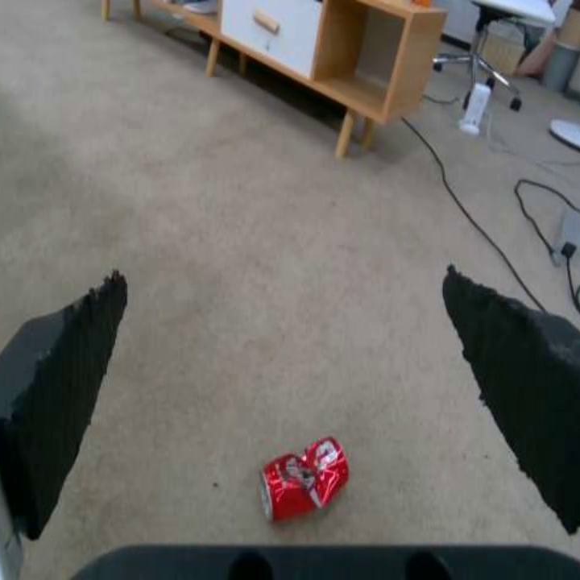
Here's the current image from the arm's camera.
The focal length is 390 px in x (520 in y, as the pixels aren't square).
Query: wondering how long the red can is
Report lengths in centimeters.
Result: 13 cm.
Query: Find the distance between the red can and the camera. Report lengths in centimeters.
Result: 53 cm.
